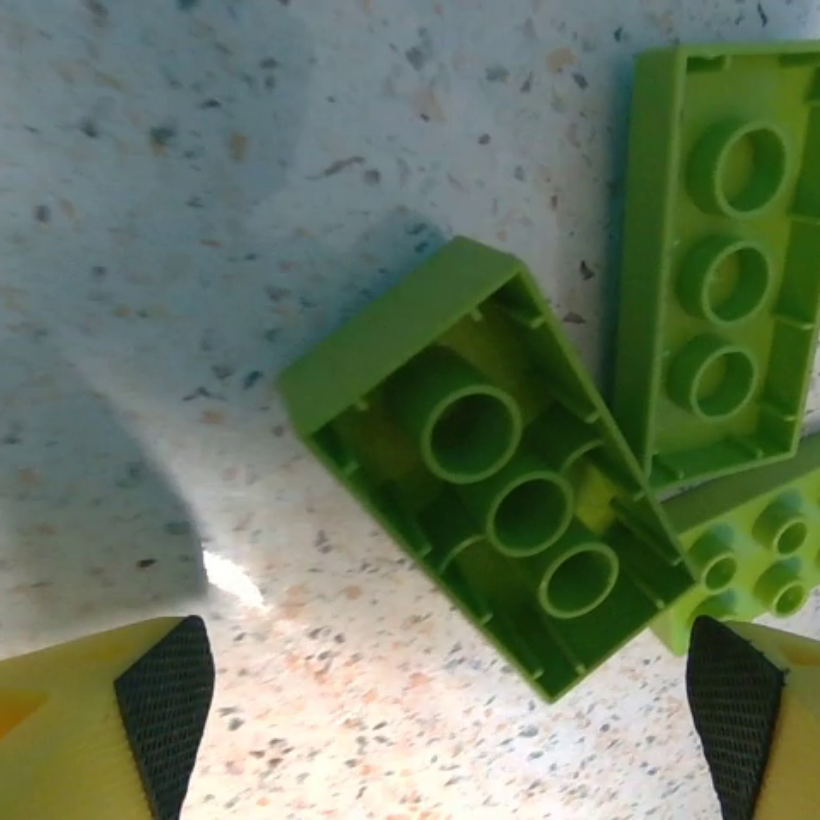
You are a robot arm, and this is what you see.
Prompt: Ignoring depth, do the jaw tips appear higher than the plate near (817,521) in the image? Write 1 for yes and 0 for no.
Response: 0

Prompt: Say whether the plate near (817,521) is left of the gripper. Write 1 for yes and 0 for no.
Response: 0

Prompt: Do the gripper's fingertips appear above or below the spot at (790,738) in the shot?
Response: above

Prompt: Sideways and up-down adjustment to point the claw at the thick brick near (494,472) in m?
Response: right 0.005, up 0.028

